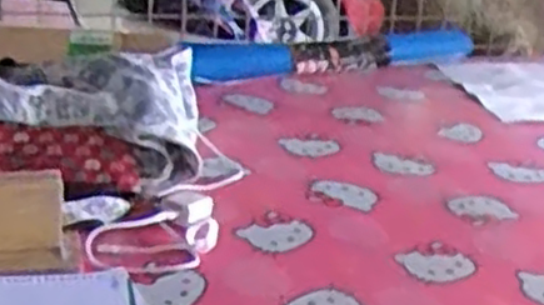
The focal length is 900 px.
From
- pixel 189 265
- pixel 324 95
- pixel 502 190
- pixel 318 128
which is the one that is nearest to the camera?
pixel 189 265

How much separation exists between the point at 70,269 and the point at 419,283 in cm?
32.4

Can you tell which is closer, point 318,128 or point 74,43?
point 74,43

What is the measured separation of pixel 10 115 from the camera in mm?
951

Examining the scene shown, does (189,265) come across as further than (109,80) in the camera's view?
No

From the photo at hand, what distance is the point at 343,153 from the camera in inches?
45.62

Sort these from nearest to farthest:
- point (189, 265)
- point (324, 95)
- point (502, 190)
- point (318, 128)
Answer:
point (189, 265) < point (502, 190) < point (318, 128) < point (324, 95)

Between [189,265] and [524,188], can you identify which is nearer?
[189,265]

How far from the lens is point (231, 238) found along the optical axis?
910 mm

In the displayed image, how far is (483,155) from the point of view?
46.20 inches

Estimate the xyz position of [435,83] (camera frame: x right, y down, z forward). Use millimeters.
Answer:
(276, -117, 1506)

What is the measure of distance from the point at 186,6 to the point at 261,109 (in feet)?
1.375

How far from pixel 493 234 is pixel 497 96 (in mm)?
532

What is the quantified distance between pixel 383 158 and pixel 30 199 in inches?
18.73

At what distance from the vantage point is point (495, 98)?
144.5 cm

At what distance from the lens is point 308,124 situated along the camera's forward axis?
4.036 ft

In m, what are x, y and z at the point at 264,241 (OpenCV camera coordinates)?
(-0.007, 0.090, 0.911)

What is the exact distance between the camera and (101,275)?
31.77 inches

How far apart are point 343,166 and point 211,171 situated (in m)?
0.174

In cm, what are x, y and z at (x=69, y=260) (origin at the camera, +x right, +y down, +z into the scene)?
(-17.9, 9.6, 81.7)

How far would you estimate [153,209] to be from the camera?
0.911 metres

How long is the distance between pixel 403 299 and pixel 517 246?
0.598 feet

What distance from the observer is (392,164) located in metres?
1.134
